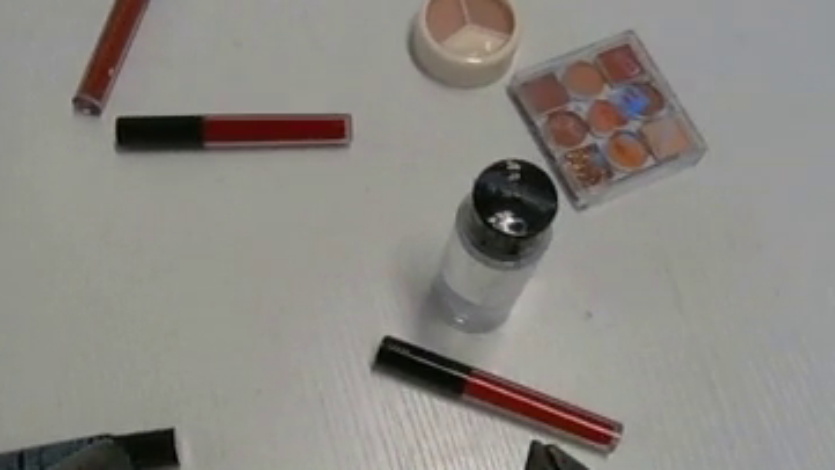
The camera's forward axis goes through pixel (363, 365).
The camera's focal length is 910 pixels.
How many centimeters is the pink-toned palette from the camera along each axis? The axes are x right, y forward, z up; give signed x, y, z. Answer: (11.3, 41.3, 10.9)
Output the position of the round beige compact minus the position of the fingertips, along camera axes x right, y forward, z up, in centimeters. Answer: (5.2, 26.4, 16.5)
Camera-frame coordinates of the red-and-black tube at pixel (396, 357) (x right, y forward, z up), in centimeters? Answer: (1.3, 37.0, 0.3)
